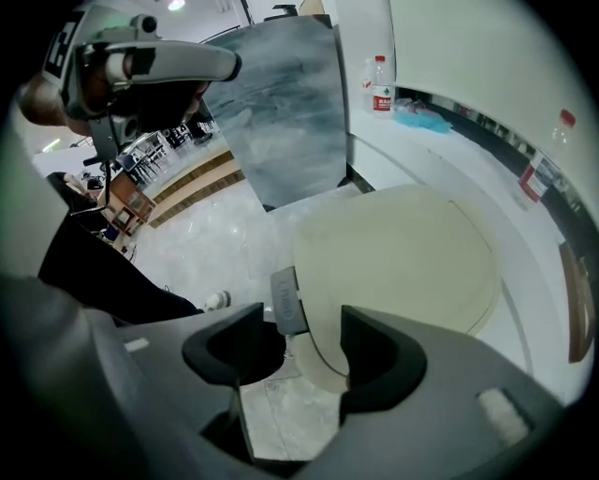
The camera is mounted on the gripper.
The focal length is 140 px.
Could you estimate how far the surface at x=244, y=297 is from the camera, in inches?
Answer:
23.3 in
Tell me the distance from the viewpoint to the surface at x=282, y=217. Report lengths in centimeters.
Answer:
76.6 cm
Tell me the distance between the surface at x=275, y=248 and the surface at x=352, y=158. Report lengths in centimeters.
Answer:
61.9 cm
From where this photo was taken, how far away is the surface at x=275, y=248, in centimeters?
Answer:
67.6 cm
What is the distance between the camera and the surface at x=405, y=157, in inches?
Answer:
13.1 in
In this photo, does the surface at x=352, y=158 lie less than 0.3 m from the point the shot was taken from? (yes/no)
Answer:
no
